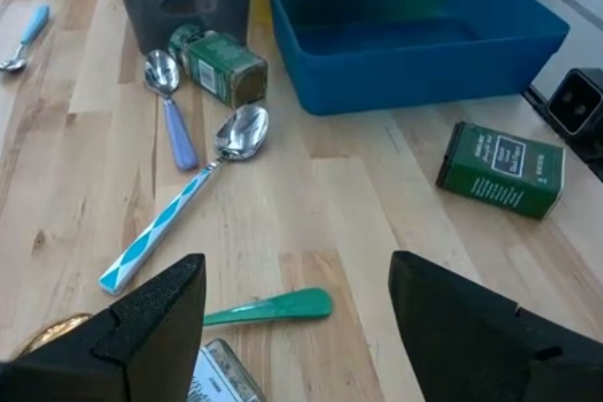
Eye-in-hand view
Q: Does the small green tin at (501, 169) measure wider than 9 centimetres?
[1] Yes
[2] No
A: [2]
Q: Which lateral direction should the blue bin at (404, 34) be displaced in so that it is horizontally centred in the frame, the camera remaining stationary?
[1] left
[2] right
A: [1]
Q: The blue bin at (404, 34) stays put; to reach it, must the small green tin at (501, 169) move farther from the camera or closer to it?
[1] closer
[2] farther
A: [2]
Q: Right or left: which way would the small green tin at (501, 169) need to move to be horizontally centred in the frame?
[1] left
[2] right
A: [1]
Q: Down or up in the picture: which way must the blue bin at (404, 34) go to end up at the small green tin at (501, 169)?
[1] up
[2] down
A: [2]
